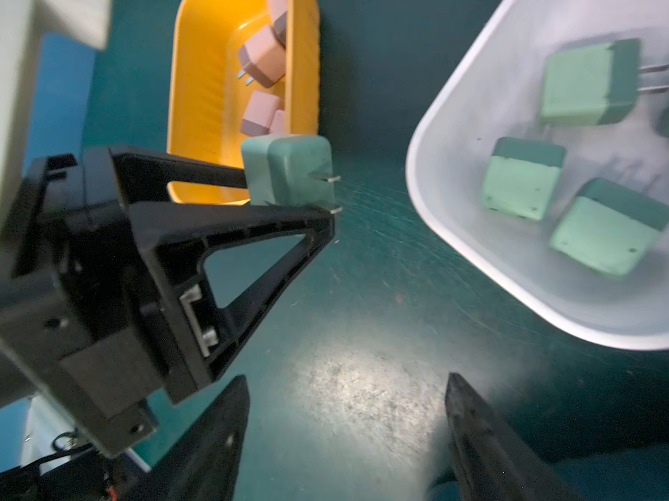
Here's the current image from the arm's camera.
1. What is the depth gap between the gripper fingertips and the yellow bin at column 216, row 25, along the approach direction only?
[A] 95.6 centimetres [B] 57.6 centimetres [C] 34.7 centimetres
[C] 34.7 centimetres
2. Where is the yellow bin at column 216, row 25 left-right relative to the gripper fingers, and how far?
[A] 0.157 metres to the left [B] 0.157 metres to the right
[A] 0.157 metres to the left
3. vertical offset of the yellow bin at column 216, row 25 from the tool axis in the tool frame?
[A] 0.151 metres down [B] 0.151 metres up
[B] 0.151 metres up
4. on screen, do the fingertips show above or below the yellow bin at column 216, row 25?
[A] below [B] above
[A] below
